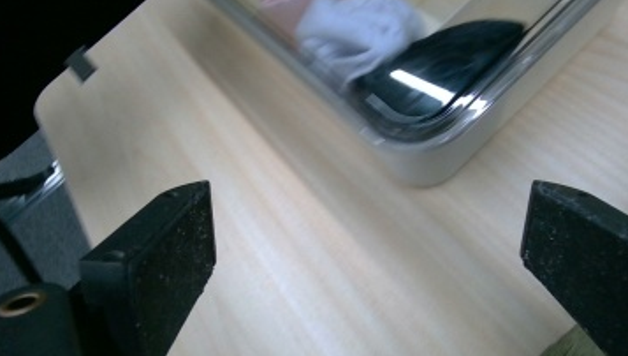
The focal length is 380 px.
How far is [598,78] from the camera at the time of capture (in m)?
0.223

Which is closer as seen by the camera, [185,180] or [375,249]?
[375,249]

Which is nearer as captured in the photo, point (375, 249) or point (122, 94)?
point (375, 249)

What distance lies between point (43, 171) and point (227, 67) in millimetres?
1177

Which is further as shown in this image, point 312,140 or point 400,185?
point 312,140

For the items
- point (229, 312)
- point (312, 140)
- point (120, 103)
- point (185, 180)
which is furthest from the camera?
point (120, 103)

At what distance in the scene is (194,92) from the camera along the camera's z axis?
0.334 metres

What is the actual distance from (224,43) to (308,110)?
0.383 ft

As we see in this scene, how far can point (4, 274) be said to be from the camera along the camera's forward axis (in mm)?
1247

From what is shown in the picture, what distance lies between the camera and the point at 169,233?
0.074 m

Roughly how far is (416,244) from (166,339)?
0.178 metres

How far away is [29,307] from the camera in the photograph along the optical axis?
6.0 cm

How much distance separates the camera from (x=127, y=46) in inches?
15.11

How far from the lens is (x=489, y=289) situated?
0.674 feet

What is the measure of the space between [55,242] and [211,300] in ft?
4.105

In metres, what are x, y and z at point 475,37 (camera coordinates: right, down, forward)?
(0.071, -0.062, 0.163)

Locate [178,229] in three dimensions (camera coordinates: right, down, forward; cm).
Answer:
(-2.7, 1.0, 7.8)

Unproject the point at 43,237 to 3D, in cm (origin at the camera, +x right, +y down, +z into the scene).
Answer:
(-87.3, 19.0, 127.9)

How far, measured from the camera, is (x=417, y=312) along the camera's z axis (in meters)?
0.214

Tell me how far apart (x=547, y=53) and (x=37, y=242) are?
1.512 metres

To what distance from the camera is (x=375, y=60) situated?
182 millimetres

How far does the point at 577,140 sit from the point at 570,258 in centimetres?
17.5

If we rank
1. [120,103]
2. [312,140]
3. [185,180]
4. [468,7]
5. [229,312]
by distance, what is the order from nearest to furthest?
[468,7], [229,312], [312,140], [185,180], [120,103]
